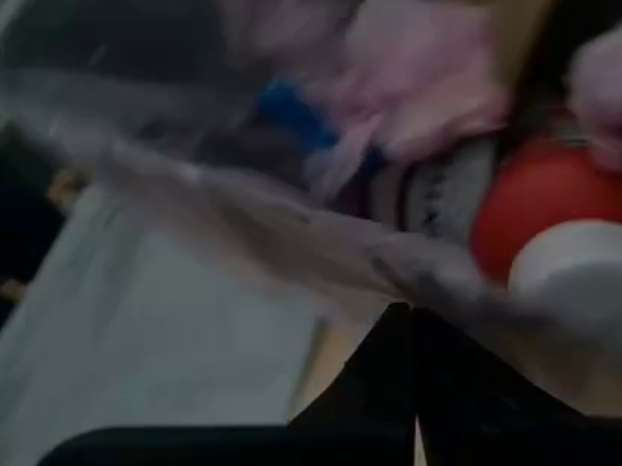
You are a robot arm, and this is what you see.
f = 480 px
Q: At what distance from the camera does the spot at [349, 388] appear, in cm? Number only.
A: 6.5
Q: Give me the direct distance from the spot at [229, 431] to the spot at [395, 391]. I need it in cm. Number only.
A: 3.3
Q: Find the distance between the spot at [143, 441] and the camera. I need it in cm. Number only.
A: 3.6
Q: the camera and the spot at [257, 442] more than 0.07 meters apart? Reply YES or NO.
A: NO.
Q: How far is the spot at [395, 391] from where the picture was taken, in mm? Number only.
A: 64
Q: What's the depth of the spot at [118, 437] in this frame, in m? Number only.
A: 0.036
